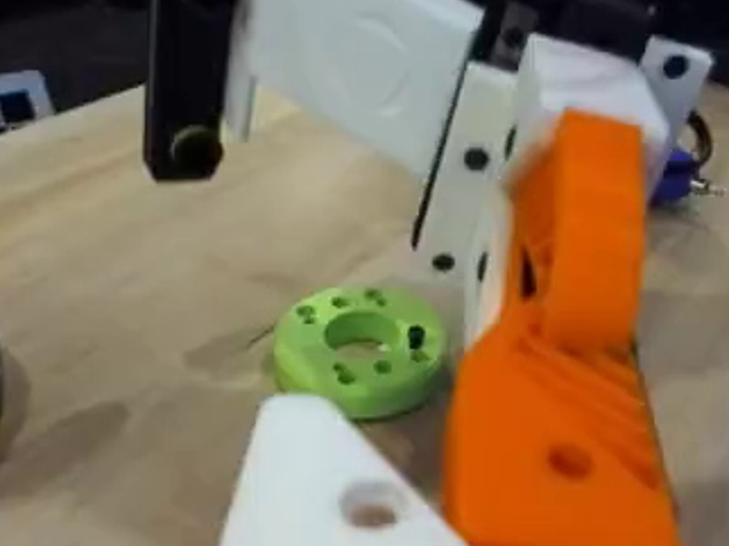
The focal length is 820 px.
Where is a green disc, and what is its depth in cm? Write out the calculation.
Position in the image: (358, 334)
Edges: (275, 353), (444, 353)
Apparent size = 444 - 275 = 169 px
Real size ≈ 8.3 cm
Distance from the camera = focal length · real size / apparent size = 820 · 8.3 / 169 = 40.3 cm
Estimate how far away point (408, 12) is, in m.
0.258
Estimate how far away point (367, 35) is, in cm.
26.9
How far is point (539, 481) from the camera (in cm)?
13.9
